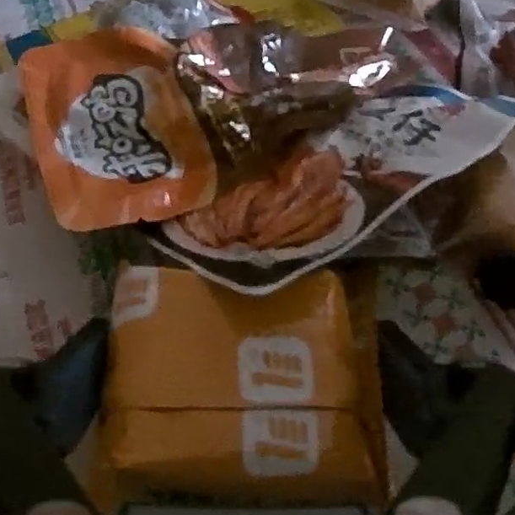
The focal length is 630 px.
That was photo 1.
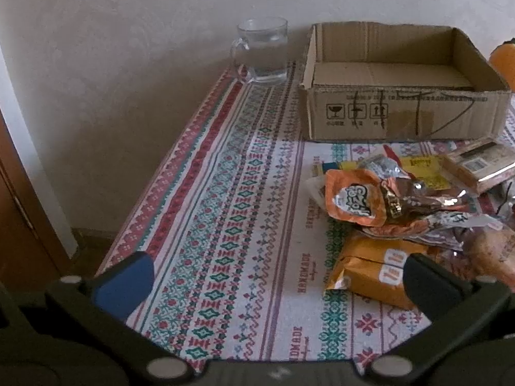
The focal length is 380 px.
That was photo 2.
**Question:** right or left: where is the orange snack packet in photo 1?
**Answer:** left

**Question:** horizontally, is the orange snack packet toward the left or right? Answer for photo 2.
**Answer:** right

